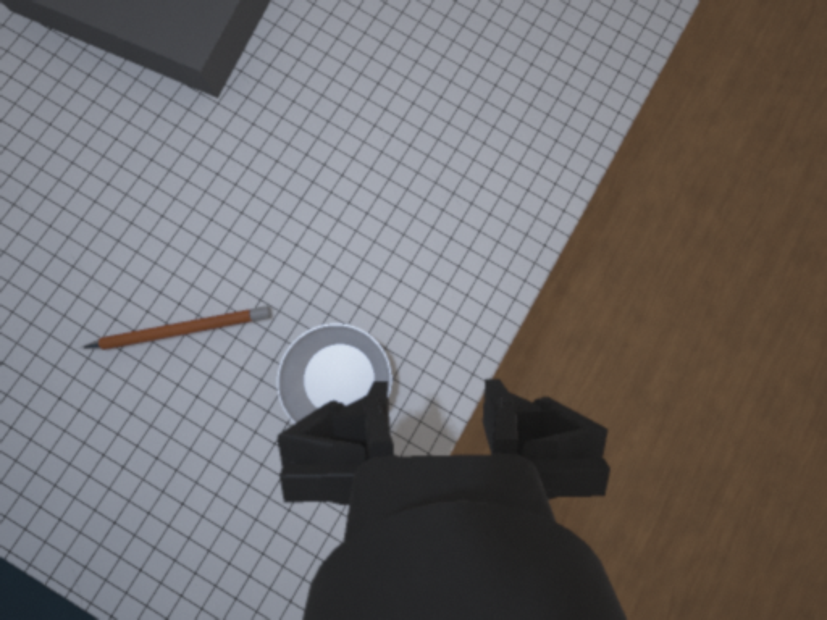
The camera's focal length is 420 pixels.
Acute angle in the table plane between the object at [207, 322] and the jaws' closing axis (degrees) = 10
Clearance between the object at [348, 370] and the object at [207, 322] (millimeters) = 36
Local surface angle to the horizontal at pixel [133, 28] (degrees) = 0
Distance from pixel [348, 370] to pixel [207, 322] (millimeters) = 113
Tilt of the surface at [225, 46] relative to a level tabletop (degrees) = 89
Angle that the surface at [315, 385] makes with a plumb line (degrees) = 90
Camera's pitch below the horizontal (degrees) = 82
